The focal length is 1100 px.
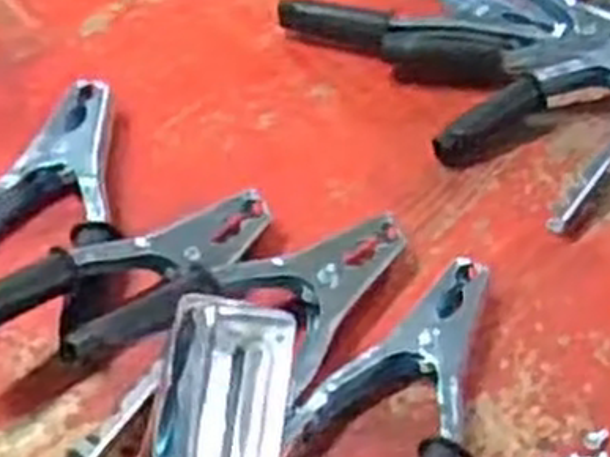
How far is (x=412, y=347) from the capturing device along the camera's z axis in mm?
459

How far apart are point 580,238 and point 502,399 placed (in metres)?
0.096

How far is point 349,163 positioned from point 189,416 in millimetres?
350

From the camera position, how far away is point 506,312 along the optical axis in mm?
484

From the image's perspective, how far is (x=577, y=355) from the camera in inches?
18.60

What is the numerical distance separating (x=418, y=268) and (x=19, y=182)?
18.5 cm

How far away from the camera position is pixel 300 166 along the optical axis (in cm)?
54.6

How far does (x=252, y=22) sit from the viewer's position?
0.613 m

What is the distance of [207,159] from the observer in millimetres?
552

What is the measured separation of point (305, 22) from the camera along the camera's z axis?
59.0 centimetres

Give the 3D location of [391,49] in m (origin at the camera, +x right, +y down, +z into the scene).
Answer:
(0.045, -0.093, 0.570)

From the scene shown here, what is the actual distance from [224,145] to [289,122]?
0.115 ft

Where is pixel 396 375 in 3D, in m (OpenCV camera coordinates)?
(0.040, 0.063, 0.471)

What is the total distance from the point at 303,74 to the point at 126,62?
9.1cm

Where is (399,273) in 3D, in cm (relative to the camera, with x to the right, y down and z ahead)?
(4.4, 2.0, 50.5)

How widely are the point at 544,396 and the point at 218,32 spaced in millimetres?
273

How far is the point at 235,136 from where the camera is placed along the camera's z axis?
0.561 metres

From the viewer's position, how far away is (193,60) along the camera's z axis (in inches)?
23.47
